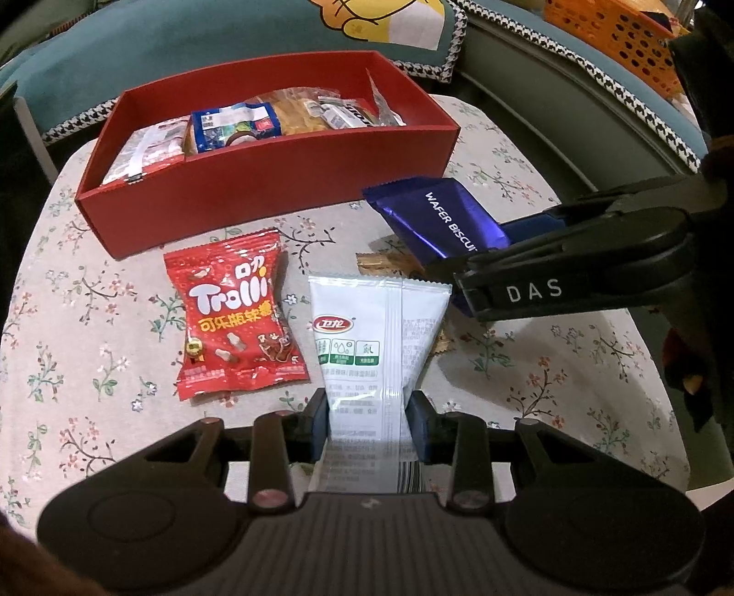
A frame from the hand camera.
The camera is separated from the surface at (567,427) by 20.7 centimeters.
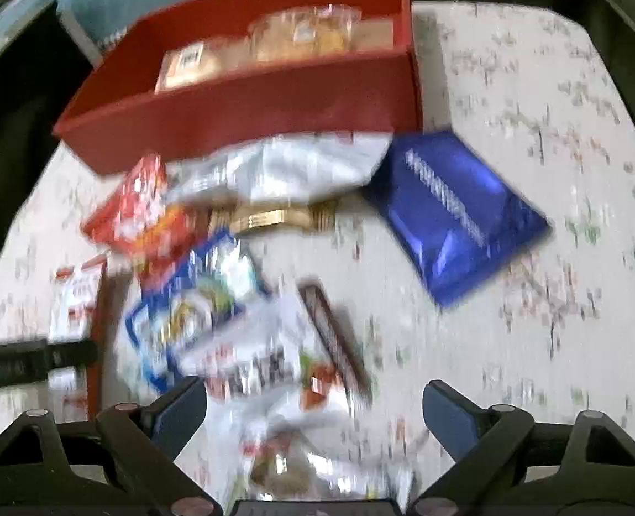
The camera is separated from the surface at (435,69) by 29.5 centimeters.
